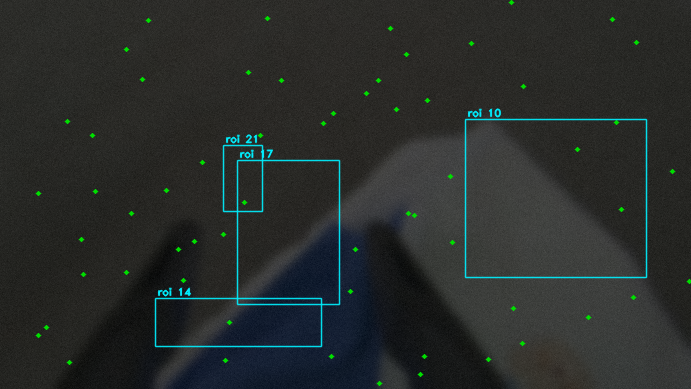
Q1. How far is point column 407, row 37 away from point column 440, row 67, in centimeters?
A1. The distance is about 3 cm.

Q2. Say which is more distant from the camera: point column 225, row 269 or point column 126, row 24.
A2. That's point column 126, row 24.

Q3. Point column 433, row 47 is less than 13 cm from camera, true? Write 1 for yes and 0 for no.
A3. 0

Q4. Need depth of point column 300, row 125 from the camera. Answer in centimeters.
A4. It's 23 cm away.

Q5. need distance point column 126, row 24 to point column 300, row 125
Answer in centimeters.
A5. The distance is about 14 cm.

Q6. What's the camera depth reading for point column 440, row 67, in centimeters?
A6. Estimated at 24 cm.

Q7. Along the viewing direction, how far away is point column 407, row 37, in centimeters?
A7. The camera is 24 cm from point column 407, row 37.

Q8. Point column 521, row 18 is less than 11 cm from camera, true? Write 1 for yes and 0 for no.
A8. 0

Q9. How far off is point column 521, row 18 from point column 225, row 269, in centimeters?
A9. I get 21 cm.

